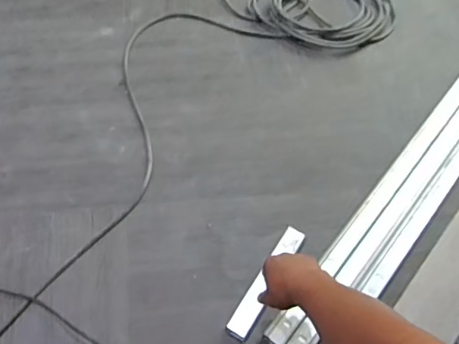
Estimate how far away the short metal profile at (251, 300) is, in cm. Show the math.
Endpoints: (296, 229), (233, 337)
Physical size ~ 23.7 cm
Size in pixels = sqrt((296 - 233)**2 + (337 - 229)**2) = 125 px
Focal length ~ 480 px
Depth = focal length * physical size / size in pixels = 480 * 23.7 / 125 = 91.0 cm
